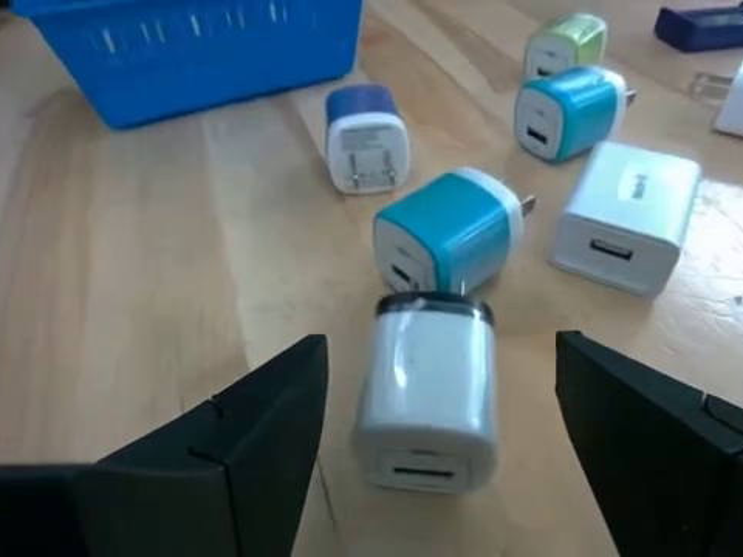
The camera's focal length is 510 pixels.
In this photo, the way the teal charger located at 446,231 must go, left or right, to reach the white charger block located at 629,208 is right.
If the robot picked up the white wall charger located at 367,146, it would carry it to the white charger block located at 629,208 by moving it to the right in the frame.
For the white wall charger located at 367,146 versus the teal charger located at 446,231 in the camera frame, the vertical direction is up.
